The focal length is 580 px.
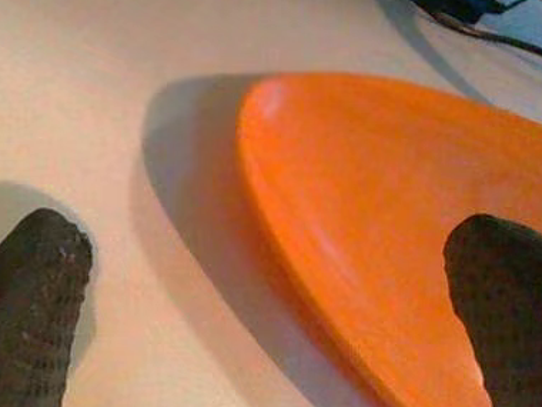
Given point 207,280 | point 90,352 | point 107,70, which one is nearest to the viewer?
point 90,352

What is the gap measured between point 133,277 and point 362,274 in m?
0.072

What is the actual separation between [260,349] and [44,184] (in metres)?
0.077

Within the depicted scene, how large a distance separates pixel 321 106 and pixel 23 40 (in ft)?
0.375

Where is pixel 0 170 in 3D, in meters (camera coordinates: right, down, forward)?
(-0.077, -0.009, 0.155)

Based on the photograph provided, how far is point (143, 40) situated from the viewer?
9.35 inches

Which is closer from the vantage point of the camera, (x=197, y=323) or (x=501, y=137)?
(x=197, y=323)

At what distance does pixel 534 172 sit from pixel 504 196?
3.5 cm

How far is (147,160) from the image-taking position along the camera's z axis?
0.185 m

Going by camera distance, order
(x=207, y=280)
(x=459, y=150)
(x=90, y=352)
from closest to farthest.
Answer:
1. (x=90, y=352)
2. (x=207, y=280)
3. (x=459, y=150)

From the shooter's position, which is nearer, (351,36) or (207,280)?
(207,280)

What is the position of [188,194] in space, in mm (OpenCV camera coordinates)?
(-27, -2, 182)

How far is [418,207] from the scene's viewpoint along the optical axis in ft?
0.722

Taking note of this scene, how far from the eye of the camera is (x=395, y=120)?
0.246 m

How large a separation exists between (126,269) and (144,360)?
0.027 m

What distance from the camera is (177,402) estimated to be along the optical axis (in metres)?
0.133

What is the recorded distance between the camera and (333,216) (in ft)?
0.631

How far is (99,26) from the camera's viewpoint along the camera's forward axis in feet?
0.754

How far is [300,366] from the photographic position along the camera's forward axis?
0.511 ft

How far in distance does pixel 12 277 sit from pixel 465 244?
0.072m

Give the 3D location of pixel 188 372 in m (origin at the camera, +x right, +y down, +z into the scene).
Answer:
(-0.021, 0.042, 0.140)

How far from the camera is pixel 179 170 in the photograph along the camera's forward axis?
188 mm
